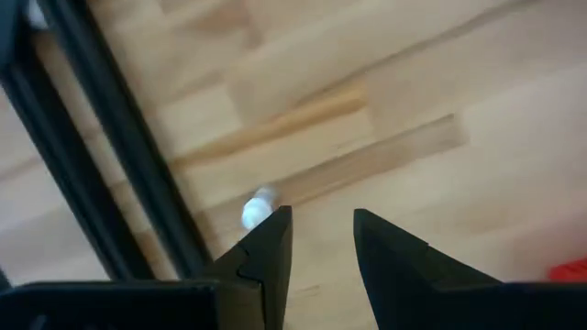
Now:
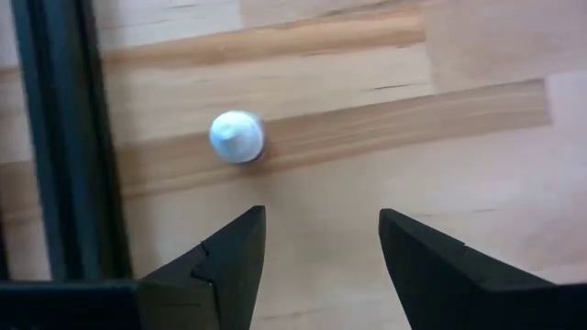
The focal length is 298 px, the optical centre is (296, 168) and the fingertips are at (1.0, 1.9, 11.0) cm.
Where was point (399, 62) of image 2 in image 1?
[349, 125]
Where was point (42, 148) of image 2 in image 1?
[154, 219]
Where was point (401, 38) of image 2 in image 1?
[347, 108]
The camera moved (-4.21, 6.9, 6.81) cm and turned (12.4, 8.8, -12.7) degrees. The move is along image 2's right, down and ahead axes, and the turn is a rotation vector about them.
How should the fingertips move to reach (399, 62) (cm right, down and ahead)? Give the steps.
Match in image 1: (349, 125)
Lens distortion: small
With the camera's turn undone = (349, 125) rotated by (-12.4, -8.8, 12.7) degrees = (304, 197)
Parallax in y = 197 - 62 = 135 px
Pixels from centre = 197 - 168 = 29 px
Depth = (focal length · move down - pixels from centre · move ahead) / parallax = (298 · 6.9 - 29 · 6.81) / 135 = (2056.2 - 197.49) / 135 = 1858.71 / 135 = 13.8 cm
Right of the camera = (x - centre x) · depth / focal length = (399 - 296) · 13.8 / 298 = 4.8 cm
Down from the camera = (y - centre y) · depth / focal length = (62 - 168) · 13.8 / 298 = -4.9 cm
From the fingertips = (right, down, depth) - fingertips = (4.8, -4.9, 13.8) - (1.0, 1.9, 11.0) = (3.8, -6.8, 2.8) cm
Between the fingers? no
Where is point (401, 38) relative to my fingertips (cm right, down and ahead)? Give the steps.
Match in image 1: (347, 108)
Lens distortion: small
With the camera's turn undone = (347, 108) rotated by (-12.4, -8.8, 12.7) degrees = (305, 181)
Parallax in y = 181 - 38 = 143 px
Pixels from centre = 181 - 168 = 13 px
Depth = (focal length · move down - pixels from centre · move ahead) / parallax = (298 · 6.9 - 13 · 6.81) / 143 = (2056.2 - 88.53) / 143 = 1967.67 / 143 = 13.8 cm
Right of the camera = (x - centre x) · depth / focal length = (401 - 296) · 13.8 / 298 = 4.9 cm
Down from the camera = (y - centre y) · depth / focal length = (38 - 168) · 13.8 / 298 = -6.0 cm
From the fingertips = (right, down, depth) - fingertips = (4.9, -6.0, 13.8) - (1.0, 1.9, 11.0) = (3.9, -7.9, 2.8) cm
Between the fingers? no
